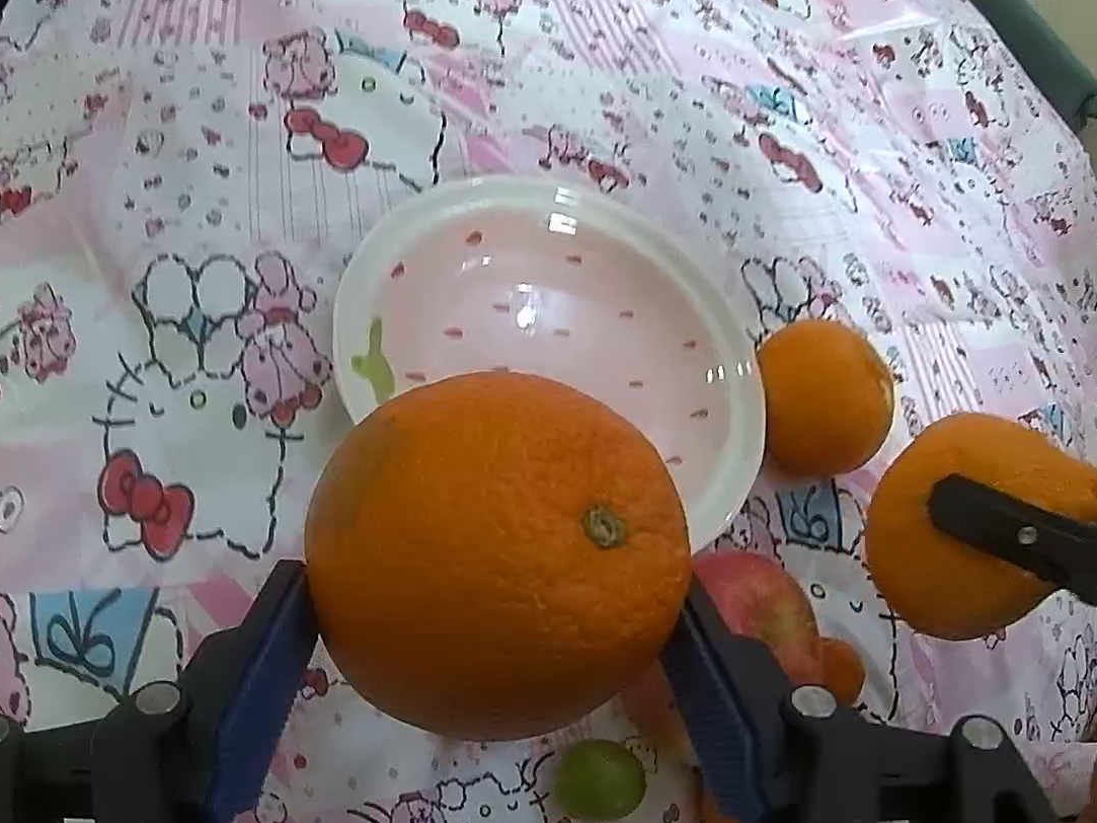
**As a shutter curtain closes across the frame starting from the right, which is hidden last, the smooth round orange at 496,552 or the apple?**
The smooth round orange

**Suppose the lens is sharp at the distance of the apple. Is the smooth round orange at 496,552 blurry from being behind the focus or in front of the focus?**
In front of the focus

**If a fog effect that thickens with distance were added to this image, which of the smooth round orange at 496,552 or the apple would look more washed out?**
The apple

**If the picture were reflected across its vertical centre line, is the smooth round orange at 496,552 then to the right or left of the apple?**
Right

